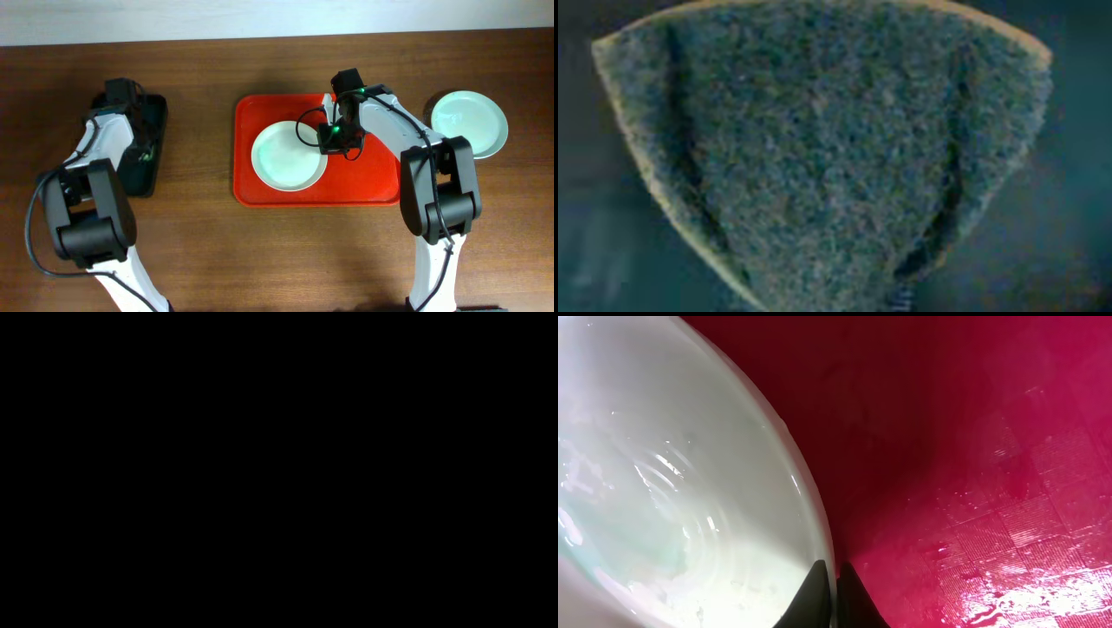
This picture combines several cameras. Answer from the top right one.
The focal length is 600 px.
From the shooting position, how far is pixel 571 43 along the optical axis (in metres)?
0.093

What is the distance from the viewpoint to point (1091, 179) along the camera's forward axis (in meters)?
0.107

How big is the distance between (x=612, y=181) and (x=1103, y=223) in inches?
3.37

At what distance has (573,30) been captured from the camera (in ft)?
0.303

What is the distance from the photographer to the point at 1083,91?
103 millimetres

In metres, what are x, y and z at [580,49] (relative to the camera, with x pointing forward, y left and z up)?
(0.093, 0.040, 0.017)

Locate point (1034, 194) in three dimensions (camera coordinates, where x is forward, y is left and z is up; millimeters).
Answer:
(106, -35, -7)

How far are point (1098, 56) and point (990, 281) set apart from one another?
44mm

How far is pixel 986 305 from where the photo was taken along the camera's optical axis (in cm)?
11.1

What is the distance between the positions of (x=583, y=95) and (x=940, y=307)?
2.80 inches

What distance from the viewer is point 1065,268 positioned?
4.35 inches

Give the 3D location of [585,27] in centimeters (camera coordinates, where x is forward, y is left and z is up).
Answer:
(9.2, 3.9, 2.0)

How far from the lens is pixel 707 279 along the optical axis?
10.5 centimetres

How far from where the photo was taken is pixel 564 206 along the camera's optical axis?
0.099m

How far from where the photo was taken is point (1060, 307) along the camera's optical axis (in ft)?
0.368
